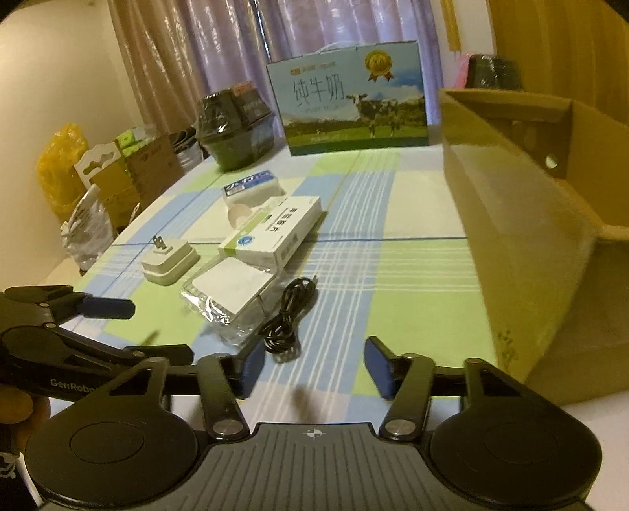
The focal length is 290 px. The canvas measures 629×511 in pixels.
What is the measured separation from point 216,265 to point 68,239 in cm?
111.8

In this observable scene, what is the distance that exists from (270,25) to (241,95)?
3.367 feet

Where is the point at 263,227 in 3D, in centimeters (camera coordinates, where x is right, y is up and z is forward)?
(-5.3, 4.7, 31.1)

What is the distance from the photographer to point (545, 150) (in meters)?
0.297

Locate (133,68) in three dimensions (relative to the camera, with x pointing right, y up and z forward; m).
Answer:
(-1.182, 1.337, 1.313)

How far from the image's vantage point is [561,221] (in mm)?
79

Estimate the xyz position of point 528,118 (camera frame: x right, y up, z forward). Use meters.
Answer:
(0.289, 0.205, 0.275)

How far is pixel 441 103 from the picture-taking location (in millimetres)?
288

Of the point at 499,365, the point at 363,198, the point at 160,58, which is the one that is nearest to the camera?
the point at 499,365

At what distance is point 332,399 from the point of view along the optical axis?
0.180 meters

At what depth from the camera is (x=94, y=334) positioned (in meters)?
0.281

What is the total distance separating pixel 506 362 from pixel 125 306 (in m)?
0.301

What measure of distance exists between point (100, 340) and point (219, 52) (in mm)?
1608

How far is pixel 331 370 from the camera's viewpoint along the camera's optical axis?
0.199 metres

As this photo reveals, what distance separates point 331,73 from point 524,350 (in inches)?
19.93

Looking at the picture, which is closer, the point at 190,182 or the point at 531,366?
the point at 531,366

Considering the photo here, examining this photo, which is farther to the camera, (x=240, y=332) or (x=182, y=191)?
(x=182, y=191)

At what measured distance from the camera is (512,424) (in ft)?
0.163

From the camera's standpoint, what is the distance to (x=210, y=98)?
0.483 meters

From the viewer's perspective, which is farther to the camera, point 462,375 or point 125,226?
point 125,226

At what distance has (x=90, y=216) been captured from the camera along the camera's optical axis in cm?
95.0

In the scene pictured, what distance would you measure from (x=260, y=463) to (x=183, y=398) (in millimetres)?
180

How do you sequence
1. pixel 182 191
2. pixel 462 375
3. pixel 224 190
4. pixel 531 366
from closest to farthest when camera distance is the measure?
pixel 462 375
pixel 531 366
pixel 224 190
pixel 182 191
